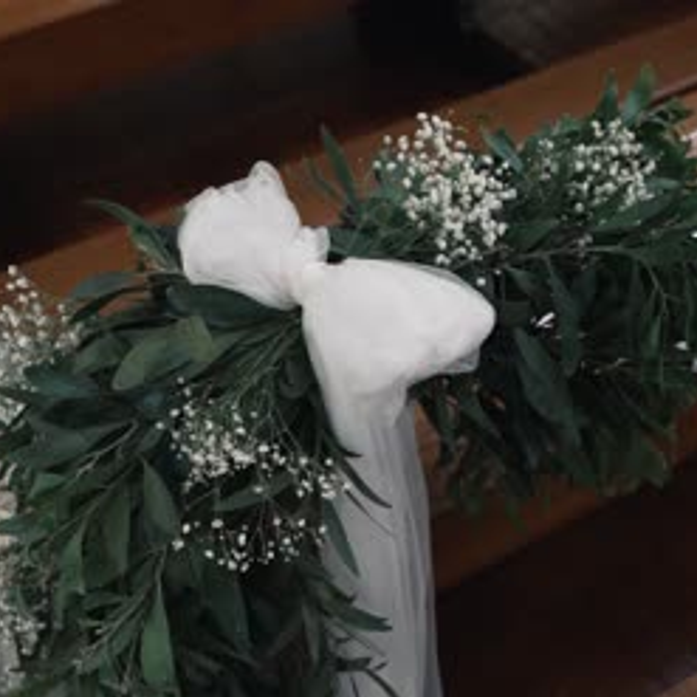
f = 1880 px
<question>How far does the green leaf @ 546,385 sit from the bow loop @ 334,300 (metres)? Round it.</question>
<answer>0.2 m</answer>
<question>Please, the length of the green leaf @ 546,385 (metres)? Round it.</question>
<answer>0.1 m</answer>
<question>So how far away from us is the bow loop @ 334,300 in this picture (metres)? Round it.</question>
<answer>1.4 m</answer>
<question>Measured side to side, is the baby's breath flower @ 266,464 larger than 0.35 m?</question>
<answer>no</answer>
